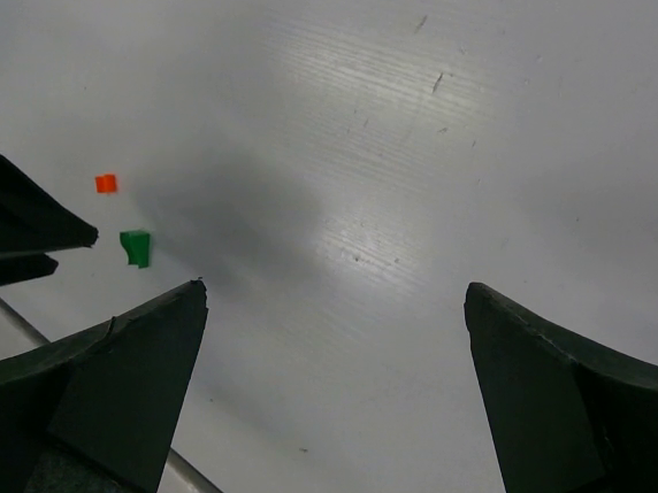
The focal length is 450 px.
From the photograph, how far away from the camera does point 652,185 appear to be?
0.21 meters

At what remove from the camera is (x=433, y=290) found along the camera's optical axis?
0.28 metres

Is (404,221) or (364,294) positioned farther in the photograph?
(364,294)

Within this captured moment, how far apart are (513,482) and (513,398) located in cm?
2.0

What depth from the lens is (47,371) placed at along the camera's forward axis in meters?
0.08

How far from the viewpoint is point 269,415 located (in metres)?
0.36

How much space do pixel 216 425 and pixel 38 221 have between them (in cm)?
21.8

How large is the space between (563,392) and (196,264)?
0.34 m

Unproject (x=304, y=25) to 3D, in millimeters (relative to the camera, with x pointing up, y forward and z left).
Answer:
(149, 301, 17)

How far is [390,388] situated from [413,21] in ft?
0.76

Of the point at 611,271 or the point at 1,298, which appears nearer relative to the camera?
the point at 611,271

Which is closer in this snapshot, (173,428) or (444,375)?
(173,428)

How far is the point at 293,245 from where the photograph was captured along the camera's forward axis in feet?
1.07

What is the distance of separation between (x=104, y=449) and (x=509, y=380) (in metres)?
0.09

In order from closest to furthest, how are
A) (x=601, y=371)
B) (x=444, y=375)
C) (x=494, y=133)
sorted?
(x=601, y=371)
(x=494, y=133)
(x=444, y=375)

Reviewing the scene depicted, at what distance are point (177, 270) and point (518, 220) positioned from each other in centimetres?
27.9

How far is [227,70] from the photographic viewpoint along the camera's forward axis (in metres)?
0.34

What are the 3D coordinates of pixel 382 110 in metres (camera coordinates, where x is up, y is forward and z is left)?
(0.085, 0.280, -0.034)

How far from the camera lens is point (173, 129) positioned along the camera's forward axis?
376mm

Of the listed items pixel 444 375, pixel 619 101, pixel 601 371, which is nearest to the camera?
pixel 601 371

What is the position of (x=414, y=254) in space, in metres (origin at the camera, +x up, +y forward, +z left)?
(-0.005, 0.281, -0.054)

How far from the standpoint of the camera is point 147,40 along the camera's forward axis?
379mm

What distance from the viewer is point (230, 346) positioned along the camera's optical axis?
1.223ft
